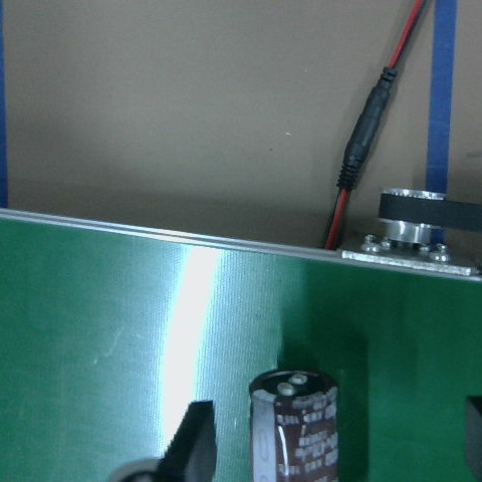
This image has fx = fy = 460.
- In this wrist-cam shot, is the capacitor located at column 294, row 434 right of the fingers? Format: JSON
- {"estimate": false}
